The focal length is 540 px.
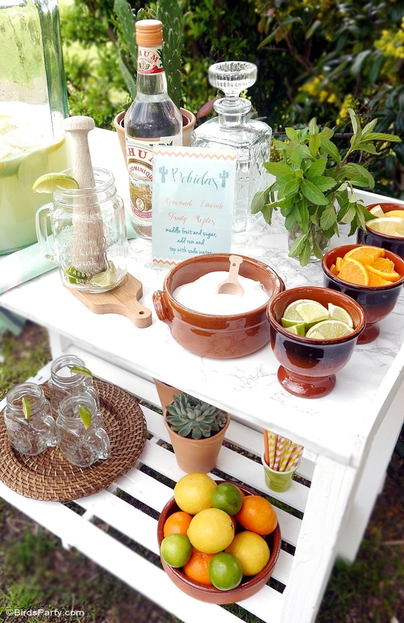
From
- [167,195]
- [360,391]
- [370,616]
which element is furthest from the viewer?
[370,616]

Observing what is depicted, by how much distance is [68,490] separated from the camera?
3.57 feet

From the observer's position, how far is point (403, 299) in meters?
0.91

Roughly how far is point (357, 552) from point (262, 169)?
0.99 m

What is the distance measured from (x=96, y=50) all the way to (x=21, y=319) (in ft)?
3.79

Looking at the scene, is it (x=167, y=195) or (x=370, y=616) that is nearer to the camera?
(x=167, y=195)

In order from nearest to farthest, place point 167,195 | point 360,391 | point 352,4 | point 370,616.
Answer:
point 360,391, point 167,195, point 370,616, point 352,4

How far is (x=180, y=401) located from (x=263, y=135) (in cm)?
54

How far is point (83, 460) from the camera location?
1138 mm

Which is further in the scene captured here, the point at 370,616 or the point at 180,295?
the point at 370,616

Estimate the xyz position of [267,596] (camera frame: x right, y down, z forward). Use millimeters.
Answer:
(117, 510, 959)

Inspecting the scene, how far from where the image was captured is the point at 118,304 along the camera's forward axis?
0.83 metres

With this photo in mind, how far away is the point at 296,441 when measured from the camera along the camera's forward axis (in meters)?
0.66

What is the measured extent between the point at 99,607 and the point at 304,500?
1.83 ft

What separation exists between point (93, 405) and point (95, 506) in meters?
0.21

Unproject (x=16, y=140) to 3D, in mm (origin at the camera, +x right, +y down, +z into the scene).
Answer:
(-314, -289, 906)

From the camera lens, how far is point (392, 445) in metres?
1.16

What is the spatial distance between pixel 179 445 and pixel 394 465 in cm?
61

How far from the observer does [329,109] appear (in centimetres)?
190

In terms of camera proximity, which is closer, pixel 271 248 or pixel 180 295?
pixel 180 295

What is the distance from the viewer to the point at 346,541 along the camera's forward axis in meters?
1.32

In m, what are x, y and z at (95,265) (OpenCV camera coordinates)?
(-0.17, -0.07, 0.86)

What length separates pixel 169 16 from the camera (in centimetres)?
106
